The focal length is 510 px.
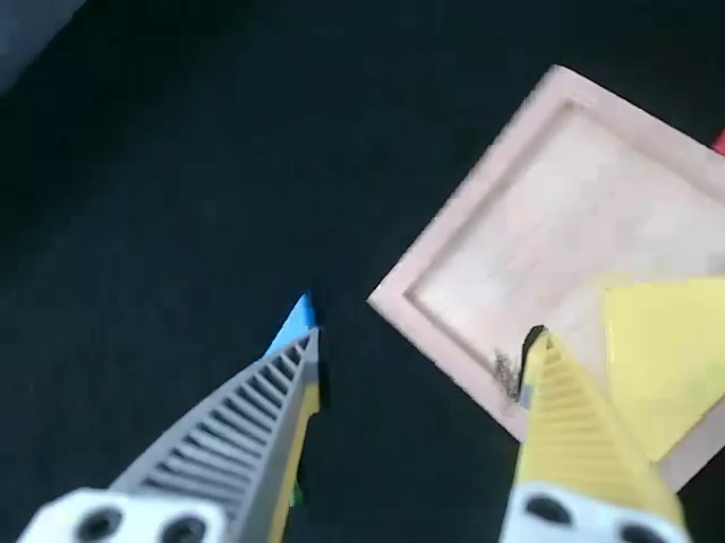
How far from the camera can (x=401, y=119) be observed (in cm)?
22.7

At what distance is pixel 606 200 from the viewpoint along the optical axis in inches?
7.59

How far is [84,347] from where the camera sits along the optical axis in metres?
0.262

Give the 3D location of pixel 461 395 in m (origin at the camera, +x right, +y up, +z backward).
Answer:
(0.043, -0.051, -0.200)

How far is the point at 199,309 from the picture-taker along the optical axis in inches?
9.62

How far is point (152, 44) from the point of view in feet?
0.936

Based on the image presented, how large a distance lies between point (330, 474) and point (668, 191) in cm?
16.8

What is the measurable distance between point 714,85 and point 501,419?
0.145 metres

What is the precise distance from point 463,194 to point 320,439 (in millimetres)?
118

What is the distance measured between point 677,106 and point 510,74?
6.3 cm

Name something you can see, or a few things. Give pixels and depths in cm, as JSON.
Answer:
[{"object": "yellow triangle", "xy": [670, 350], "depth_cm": 17.6}]

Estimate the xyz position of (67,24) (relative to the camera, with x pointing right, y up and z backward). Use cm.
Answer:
(-17.1, 14.5, -31.1)

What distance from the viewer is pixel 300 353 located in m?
0.115

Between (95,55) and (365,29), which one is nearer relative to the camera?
(365,29)

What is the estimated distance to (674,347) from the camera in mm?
176

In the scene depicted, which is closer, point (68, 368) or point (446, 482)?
point (446, 482)

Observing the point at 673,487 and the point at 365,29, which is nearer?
the point at 673,487

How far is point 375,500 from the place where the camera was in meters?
0.203
